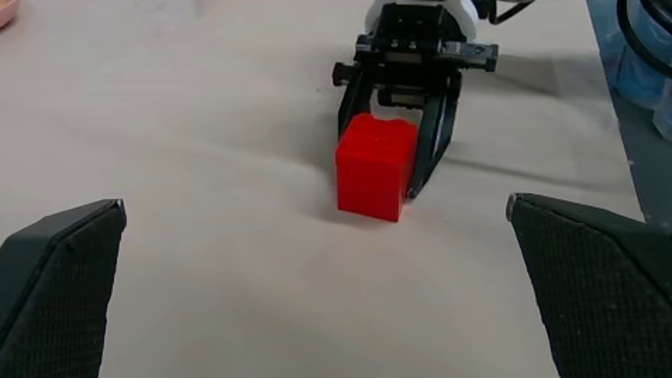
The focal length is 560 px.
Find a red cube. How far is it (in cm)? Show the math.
Position in the image: (378, 167)
Edge pixels: (364, 215), (381, 120)
Size in pixels = √((381 − 364)² + (215 − 120)²) = 97 px
True size ≈ 4.7 cm
Depth = focal length × true size ÷ size in pixels = 560 × 4.7 ÷ 97 = 27.1 cm
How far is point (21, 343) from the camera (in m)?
0.063
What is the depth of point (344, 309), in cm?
22.5
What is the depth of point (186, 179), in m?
0.313
